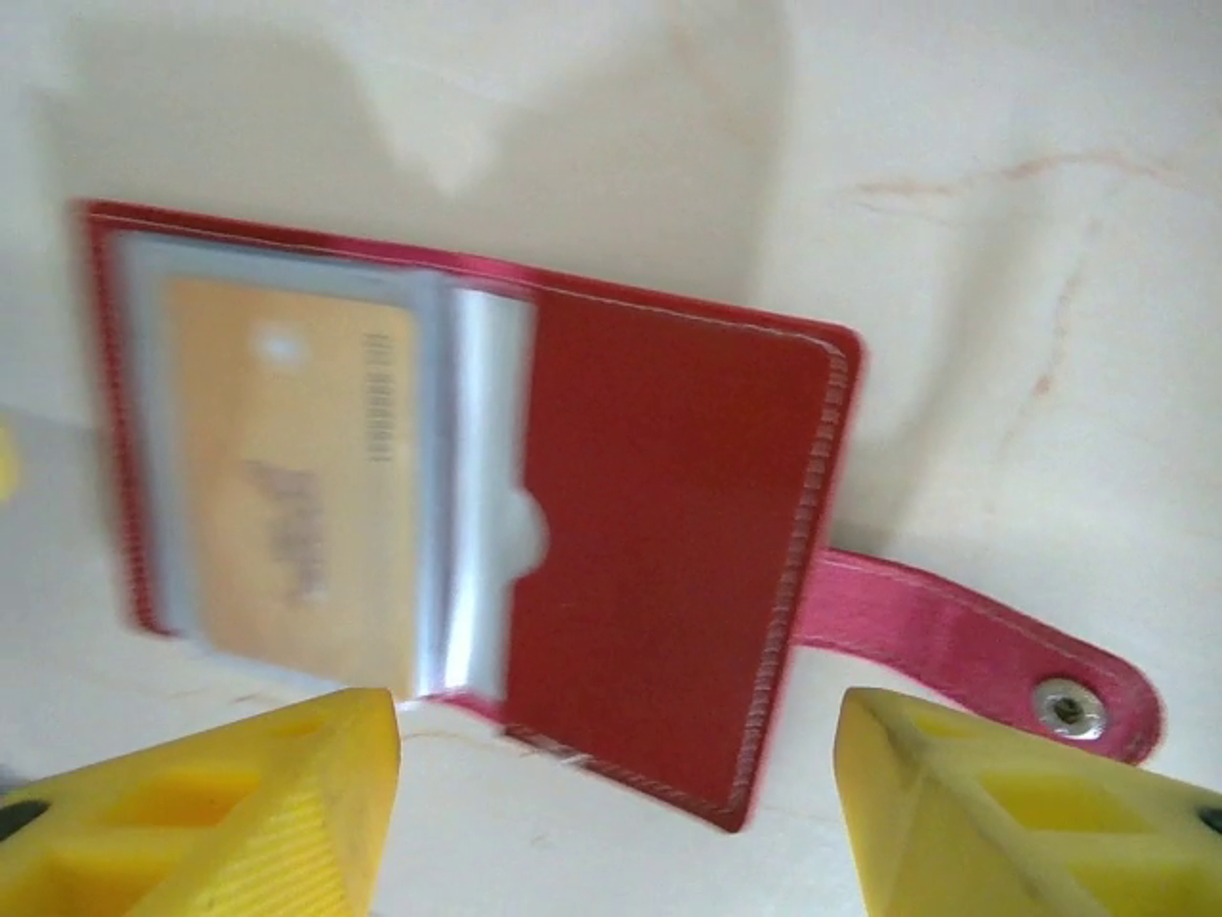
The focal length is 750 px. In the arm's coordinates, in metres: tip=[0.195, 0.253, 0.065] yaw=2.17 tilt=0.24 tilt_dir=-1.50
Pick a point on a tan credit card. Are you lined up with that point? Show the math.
Tan credit card: pixel (294, 383)
Going straight down, the gripper lands at: (672, 548)
Offset right in the image: about -0.074 m
Offset up in the image: about 0.028 m
Image right, in the arm's axes = (cos(yaw), sin(yaw)) = (cos(2.17), sin(2.17)) = (-0.564, 0.826)
Image up, in the arm's axes = (-sin(yaw), cos(yaw)) = (-0.826, -0.564)
Move = offset right * image right + offset up * image up = -0.074 * (-0.564, 0.826) + 0.028 * (-0.826, -0.564) = (0.019, -0.077) m
Goal = tip + move = (0.195, 0.253) + (0.019, -0.077) = (0.214, 0.176) m
Length of the move = sqrt(0.019^2 + (-0.077)^2) = 0.079 m
Lined up (within 0.02 m)? 0.079 >= 0.02, so no
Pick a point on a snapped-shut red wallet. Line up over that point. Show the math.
Snapped-shut red wallet: pixel (676, 463)
Going straight down, the gripper lands at: (672, 548)
Offset right in the image: about -0.001 m
Offset up in the image: about 0.016 m
Image right, in the arm's axes = (cos(yaw), sin(yaw)) = (cos(2.17), sin(2.17)) = (-0.564, 0.826)
Image up, in the arm's axes = (-sin(yaw), cos(yaw)) = (-0.826, -0.564)
Move = offset right * image right + offset up * image up = -0.001 * (-0.564, 0.826) + 0.016 * (-0.826, -0.564) = (-0.013, -0.010) m
Goal = tip + move = (0.195, 0.253) + (-0.013, -0.010) = (0.182, 0.243) m
Length of the move = sqrt((-0.013)^2 + (-0.010)^2) = 0.016 m
Lined up already (within 0.02 m)? 0.016 < 0.02, so yes
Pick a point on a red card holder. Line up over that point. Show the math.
Red card holder: pixel (690, 421)
Going straight down, the gripper lands at: (672, 548)
Offset right in the image: about 0.002 m
Offset up in the image: about 0.024 m
Image right, in the arm's axes = (cos(yaw), sin(yaw)) = (cos(2.17), sin(2.17)) = (-0.564, 0.826)
Image up, in the arm's axes = (-sin(yaw), cos(yaw)) = (-0.826, -0.564)
Move = offset right * image right + offset up * image up = 0.002 * (-0.564, 0.826) + 0.024 * (-0.826, -0.564) = (-0.021, -0.012) m
Goal = tip + move = (0.195, 0.253) + (-0.021, -0.012) = (0.174, 0.241) m
Length of the move = sqrt((-0.021)^2 + (-0.012)^2) = 0.024 m
Lined up already (within 0.02 m)? 0.024 >= 0.02, so no
